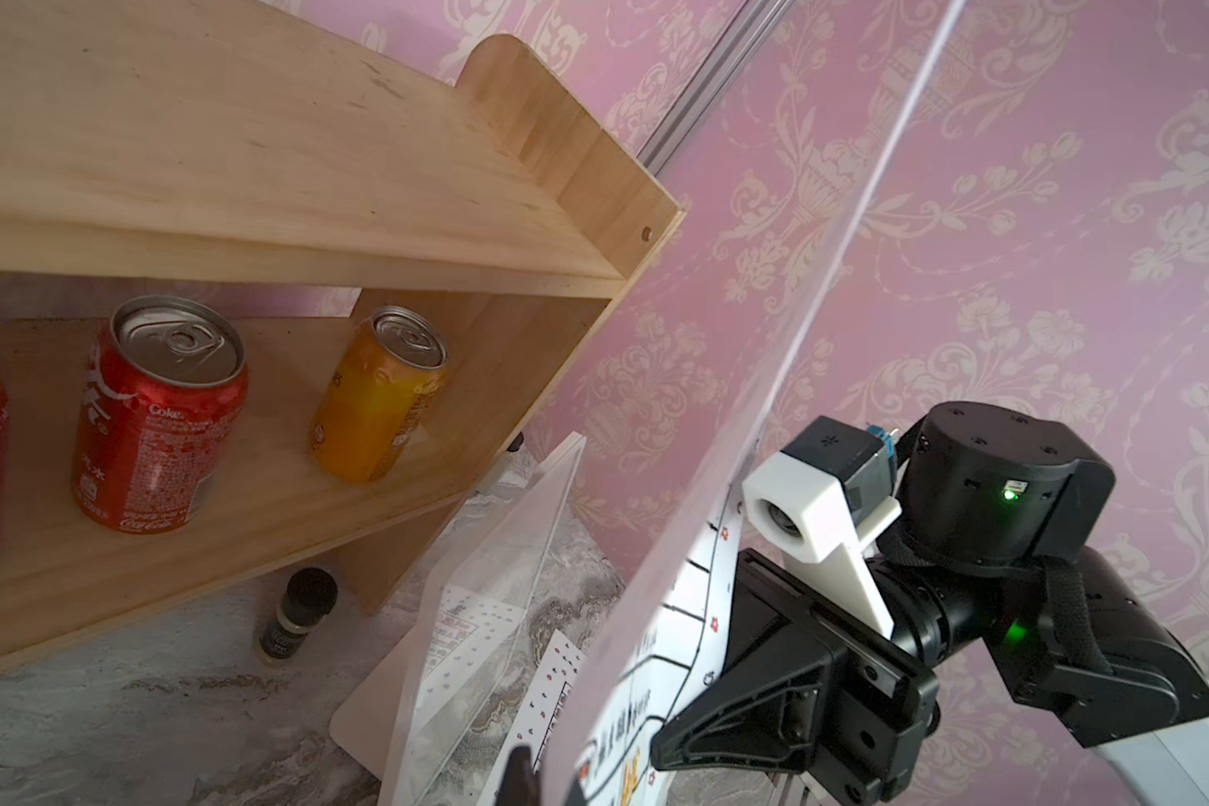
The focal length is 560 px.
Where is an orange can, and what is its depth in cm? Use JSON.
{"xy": [387, 381], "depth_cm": 35.1}
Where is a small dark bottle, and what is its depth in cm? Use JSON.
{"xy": [309, 593], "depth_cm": 46.9}
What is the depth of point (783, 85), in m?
0.690
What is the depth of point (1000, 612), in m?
0.288
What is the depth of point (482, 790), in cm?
55.6
